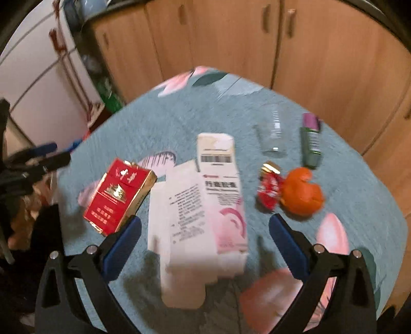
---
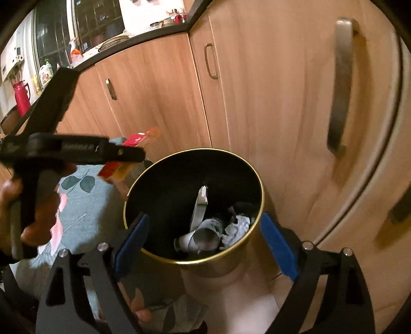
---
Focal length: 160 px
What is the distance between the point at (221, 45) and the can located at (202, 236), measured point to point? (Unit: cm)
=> 42.7 centimetres
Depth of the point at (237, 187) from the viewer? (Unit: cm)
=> 34.0 centimetres
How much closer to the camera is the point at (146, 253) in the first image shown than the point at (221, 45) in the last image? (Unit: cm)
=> 10.4 centimetres
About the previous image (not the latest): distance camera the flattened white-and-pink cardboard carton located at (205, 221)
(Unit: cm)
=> 12.9 centimetres
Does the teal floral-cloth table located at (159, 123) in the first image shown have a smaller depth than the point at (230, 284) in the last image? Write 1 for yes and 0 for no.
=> 1
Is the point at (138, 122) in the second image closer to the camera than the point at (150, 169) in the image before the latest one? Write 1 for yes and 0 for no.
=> 0
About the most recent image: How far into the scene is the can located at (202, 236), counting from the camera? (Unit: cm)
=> 35.2 centimetres
